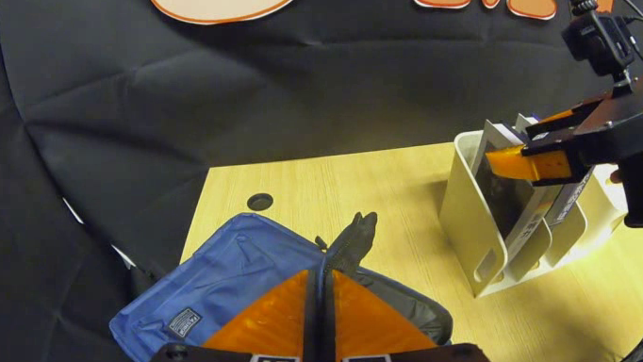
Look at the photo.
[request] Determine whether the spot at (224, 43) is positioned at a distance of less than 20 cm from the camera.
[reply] No.
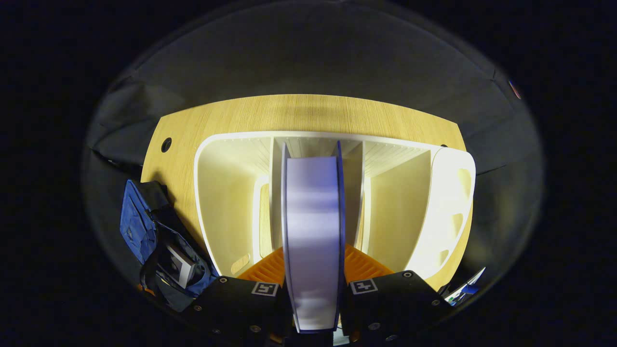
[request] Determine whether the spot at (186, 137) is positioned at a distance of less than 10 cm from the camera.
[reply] No.
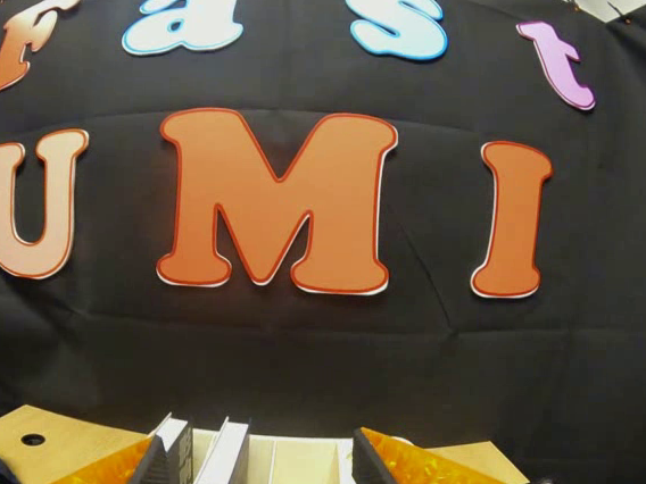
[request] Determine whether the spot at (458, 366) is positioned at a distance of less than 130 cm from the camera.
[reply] Yes.
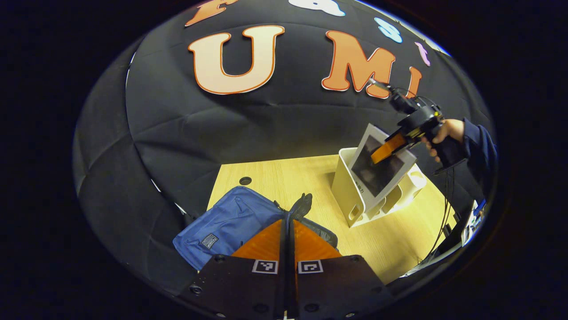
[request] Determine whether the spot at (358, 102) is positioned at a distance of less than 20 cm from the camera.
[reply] No.
